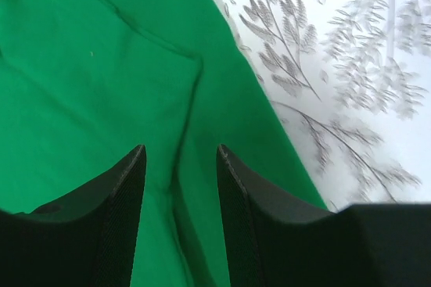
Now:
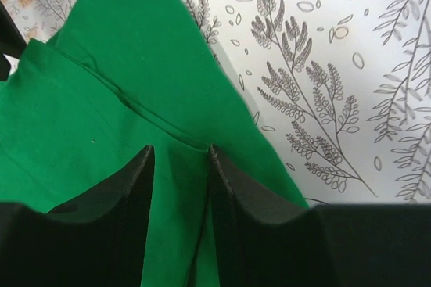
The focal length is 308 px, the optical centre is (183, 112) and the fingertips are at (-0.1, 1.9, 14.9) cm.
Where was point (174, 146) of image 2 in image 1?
[167, 57]
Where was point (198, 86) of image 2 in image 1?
[190, 9]
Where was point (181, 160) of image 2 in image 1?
[173, 69]
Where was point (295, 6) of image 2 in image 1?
out of view
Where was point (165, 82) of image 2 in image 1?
[161, 5]
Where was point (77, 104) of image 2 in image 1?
[76, 20]
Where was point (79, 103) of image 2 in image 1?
[78, 19]
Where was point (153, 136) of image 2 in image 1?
[149, 50]
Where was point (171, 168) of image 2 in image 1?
[163, 75]
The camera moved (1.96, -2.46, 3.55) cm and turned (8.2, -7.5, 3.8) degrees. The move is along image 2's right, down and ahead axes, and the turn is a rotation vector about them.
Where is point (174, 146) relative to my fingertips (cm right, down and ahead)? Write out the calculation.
In image 1: (167, 57)
Lens distortion: small
With the camera's turn undone = (167, 57) rotated by (-8.2, 7.5, -3.8) degrees = (205, 101)
Parallax in y = 101 - 146 = -45 px
Pixels from centre = 101 - 112 = -11 px
Depth = (focal length * move down - pixels from centre * move ahead) / parallax = (308 * (-2.46) - (-11) * 3.55) / (-45) = (-757.68 - (-39.05)) / (-45) = -718.63 / (-45) = 16.0 cm
Right of the camera = (x - centre x) * depth / focal length = (174 - 183) * 16.0 / 308 = -0.5 cm
Down from the camera = (y - centre y) * depth / focal length = (146 - 112) * 16.0 / 308 = 1.8 cm
Offset = (right, down, depth) - fingertips = (-0.5, 1.8, 16.0) - (-0.1, 1.9, 14.9) = (-0.4, -0.1, 1.1) cm
Would the fingertips close on that exact spot? maybe
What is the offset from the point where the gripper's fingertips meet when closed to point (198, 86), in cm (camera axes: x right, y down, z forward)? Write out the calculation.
In image 1: (190, 9)
Lens distortion: small
With the camera's turn undone = (190, 9) rotated by (-8.2, 7.5, -3.8) degrees = (224, 54)
Parallax in y = 54 - 86 = -32 px
Pixels from centre = 54 - 112 = -58 px
Depth = (focal length * move down - pixels from centre * move ahead) / parallax = (308 * (-2.46) - (-58) * 3.55) / (-32) = (-757.68 - (-205.9)) / (-32) = -551.78 / (-32) = 17.2 cm
Right of the camera = (x - centre x) * depth / focal length = (198 - 183) * 17.2 / 308 = 0.8 cm
Down from the camera = (y - centre y) * depth / focal length = (86 - 112) * 17.2 / 308 = -1.5 cm
Offset = (right, down, depth) - fingertips = (0.8, -1.5, 17.2) - (-0.1, 1.9, 14.9) = (0.9, -3.4, 2.3) cm
Would the fingertips close on that exact spot? no
